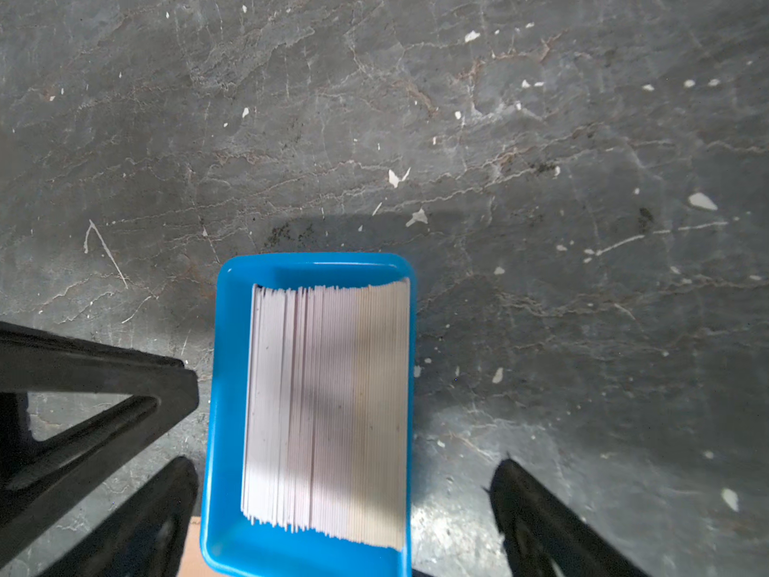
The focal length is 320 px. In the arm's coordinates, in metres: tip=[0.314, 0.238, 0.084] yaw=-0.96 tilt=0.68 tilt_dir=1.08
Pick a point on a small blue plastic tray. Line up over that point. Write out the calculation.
Small blue plastic tray: at (248, 549)
Going straight down, the gripper lands at: (370, 451)
Error right in the picture ≈ -0.058 m
Error up in the picture ≈ -0.048 m
Picture right, in the arm's axes = (cos(yaw), sin(yaw)) = (cos(-0.96), sin(-0.96)) = (0.574, -0.819)
Picture up, in the arm's axes = (-sin(yaw), cos(yaw)) = (0.819, 0.574)
Move = error right · picture right + error up · picture up = -0.058 · (0.574, -0.819) + (-0.048) · (0.819, 0.574) = (-0.073, 0.020) m
New position = tip + move = (0.314, 0.238) + (-0.073, 0.020) = (0.241, 0.258) m
Length of the move = √((-0.073)² + 0.020²) = 0.076 m
Lined up before the move (within 0.02 m)? 0.076 ≥ 0.02, so no
